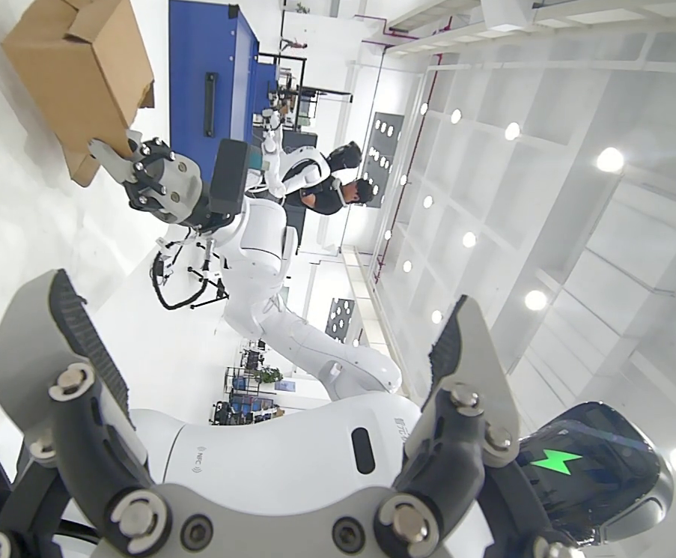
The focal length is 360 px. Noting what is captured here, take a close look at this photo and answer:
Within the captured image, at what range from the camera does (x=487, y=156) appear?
19.057ft

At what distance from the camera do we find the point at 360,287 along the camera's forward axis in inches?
310.40

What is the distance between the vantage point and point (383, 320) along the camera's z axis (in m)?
7.81

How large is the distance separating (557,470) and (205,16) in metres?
1.04

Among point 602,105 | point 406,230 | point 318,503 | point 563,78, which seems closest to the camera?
point 318,503

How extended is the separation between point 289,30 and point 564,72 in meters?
4.81

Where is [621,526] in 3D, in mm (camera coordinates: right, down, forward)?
(377, 327, 500)

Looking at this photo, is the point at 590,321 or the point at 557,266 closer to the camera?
the point at 590,321

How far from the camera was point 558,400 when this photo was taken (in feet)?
15.47

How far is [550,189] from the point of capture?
4691 millimetres

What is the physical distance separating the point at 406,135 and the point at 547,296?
172.81 inches

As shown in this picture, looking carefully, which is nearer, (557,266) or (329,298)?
(557,266)

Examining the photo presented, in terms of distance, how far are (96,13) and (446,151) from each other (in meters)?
7.11

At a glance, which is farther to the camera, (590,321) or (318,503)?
(590,321)

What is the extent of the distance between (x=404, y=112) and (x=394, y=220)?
2174 mm

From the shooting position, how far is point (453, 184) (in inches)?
257.56

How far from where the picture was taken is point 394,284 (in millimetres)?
7855

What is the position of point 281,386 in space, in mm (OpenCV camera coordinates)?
(-1059, 2039, 6674)

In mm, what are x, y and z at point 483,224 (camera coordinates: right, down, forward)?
(2099, -798, 5681)

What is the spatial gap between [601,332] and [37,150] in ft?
16.55

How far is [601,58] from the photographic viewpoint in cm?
418.1

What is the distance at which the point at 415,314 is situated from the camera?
7.11 meters

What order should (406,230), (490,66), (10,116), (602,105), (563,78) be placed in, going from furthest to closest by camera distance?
(406,230)
(490,66)
(563,78)
(602,105)
(10,116)
